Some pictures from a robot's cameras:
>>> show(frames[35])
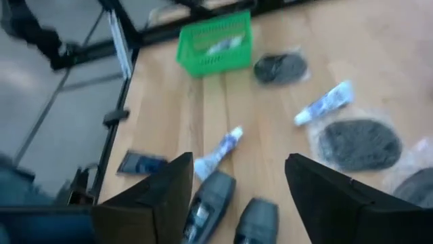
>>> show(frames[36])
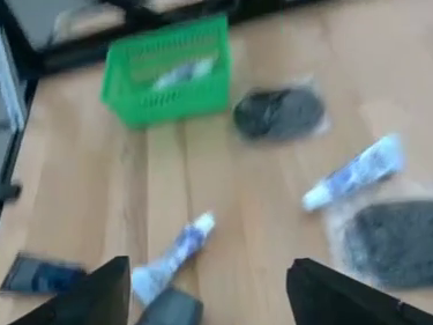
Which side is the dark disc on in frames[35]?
right

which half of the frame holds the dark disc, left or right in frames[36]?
right

